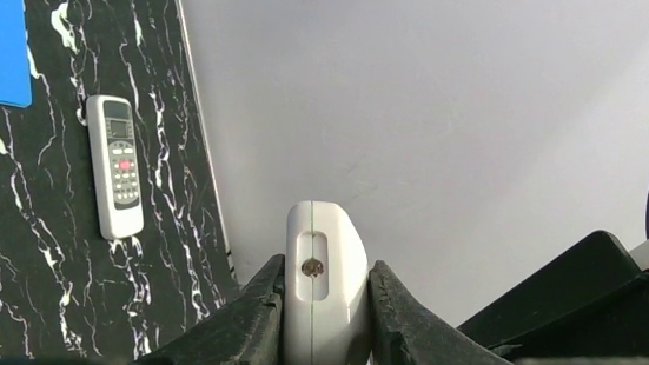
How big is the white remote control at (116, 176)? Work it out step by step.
Physical span: about 13.3 cm
Edge pixels: (107, 95), (124, 236)
Apparent span = sqrt((124 - 107)^2 + (236 - 95)^2) = 142 px
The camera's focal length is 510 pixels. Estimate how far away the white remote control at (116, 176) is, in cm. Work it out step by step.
Depth = focal length * physical span / apparent span = 510 * 13.3 / 142 = 47.8 cm
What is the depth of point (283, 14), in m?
0.707
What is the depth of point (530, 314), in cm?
18.4
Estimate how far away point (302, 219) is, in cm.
12.5
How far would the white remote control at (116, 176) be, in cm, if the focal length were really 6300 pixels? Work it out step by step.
Depth = focal length * physical span / apparent span = 6300 * 13.3 / 142 = 590.1 cm
